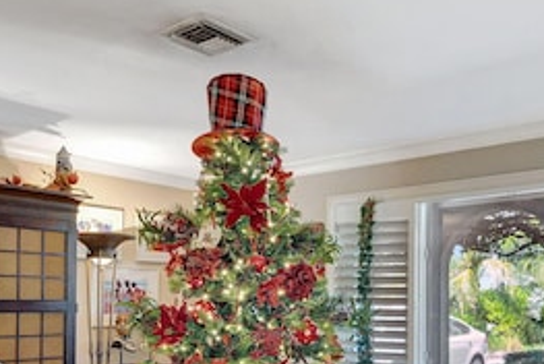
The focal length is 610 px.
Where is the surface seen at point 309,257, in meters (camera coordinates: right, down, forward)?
(0.17, 0.33, 2.63)

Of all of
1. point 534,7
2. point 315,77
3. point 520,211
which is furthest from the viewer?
point 520,211

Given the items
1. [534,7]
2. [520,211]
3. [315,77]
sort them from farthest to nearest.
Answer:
[520,211] → [315,77] → [534,7]

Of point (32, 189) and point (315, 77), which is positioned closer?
point (315, 77)

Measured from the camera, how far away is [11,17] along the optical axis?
2712mm

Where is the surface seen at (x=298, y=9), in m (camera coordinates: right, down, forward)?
(0.12, -0.66, 2.54)

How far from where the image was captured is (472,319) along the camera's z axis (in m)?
4.26

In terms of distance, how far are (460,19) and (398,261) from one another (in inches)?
89.9

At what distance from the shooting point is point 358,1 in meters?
2.46

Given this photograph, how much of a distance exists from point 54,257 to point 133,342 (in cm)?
115

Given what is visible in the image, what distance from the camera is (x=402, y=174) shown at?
4.58 meters

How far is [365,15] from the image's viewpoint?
2569mm

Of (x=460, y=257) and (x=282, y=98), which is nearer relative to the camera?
(x=282, y=98)

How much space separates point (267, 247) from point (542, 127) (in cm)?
224

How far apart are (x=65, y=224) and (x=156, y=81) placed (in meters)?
1.63

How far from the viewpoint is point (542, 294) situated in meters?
3.91

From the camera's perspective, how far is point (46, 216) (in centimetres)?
437

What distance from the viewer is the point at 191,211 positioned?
105 inches

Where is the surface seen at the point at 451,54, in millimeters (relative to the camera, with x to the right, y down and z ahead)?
(848, -578, 2904)

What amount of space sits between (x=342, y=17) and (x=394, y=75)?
2.25ft

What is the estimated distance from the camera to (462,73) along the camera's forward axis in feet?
10.2

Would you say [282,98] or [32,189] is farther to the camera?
[32,189]

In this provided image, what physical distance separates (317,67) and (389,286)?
2.02 m
